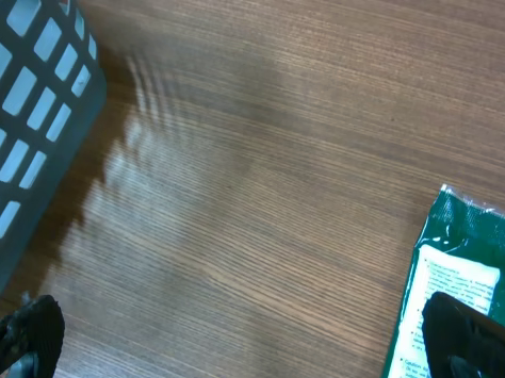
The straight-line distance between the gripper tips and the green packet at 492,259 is 22.1 cm.
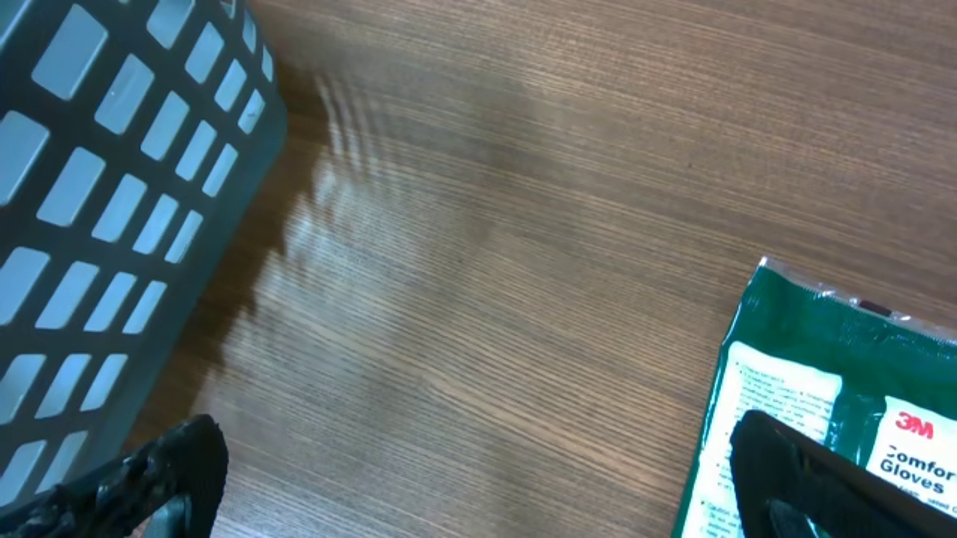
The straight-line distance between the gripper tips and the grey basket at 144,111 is 17.9 cm.
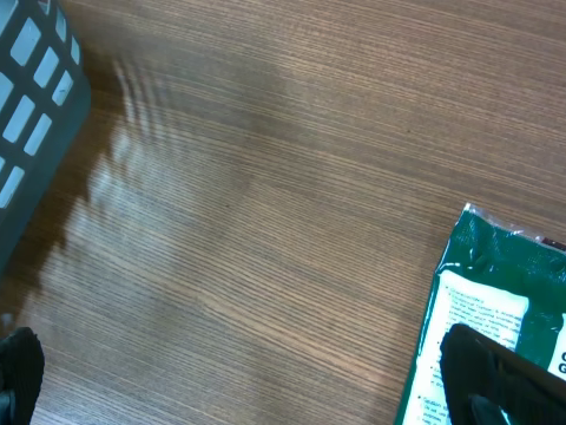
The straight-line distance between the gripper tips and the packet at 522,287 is 22.3 cm.
